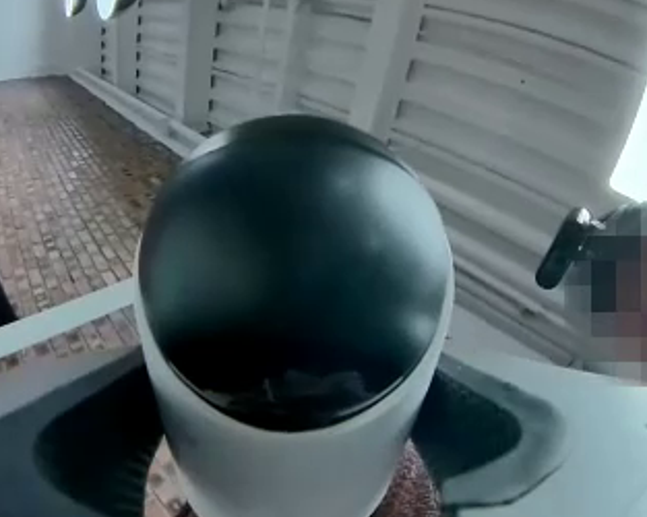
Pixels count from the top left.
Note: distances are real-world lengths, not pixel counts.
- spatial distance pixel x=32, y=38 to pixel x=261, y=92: 4.4 metres.
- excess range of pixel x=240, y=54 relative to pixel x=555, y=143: 0.9 metres.
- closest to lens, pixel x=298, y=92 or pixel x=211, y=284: Pixel x=211, y=284.
